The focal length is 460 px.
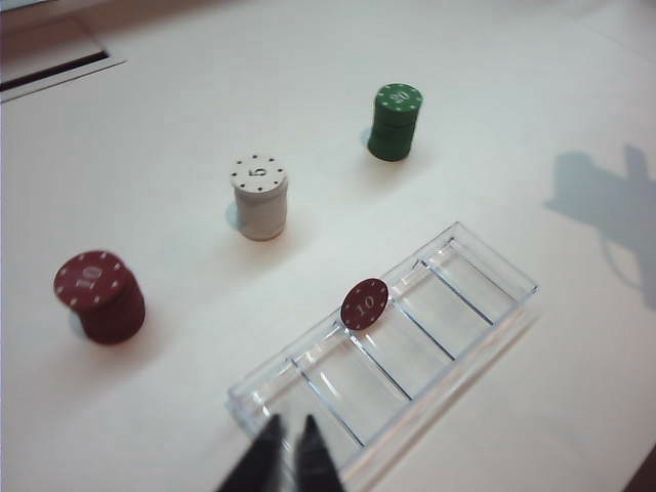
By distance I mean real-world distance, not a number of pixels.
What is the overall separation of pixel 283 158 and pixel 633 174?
1.063 ft

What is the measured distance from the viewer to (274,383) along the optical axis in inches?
11.61

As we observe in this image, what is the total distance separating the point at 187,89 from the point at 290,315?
272 millimetres

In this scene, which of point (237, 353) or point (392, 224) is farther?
point (392, 224)

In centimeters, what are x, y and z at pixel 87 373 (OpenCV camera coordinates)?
(-15.5, 7.9, 29.1)

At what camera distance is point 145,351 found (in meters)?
0.303

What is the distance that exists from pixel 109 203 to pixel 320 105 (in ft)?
0.710

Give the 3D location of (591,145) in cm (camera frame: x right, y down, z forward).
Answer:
(24.9, -10.0, 45.6)

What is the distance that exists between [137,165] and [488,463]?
0.348m

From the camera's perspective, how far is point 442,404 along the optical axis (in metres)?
0.295

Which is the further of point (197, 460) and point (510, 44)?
point (510, 44)

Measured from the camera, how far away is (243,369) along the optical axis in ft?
0.983

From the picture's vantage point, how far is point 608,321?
0.338 m

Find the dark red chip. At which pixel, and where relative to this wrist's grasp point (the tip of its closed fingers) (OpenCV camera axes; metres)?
(366, 303), offset (0.029, 0.000, 0.213)

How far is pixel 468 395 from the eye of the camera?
29.9cm

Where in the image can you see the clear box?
(493, 269)

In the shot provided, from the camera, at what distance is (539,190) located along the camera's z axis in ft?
1.357

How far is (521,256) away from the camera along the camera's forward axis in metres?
0.368
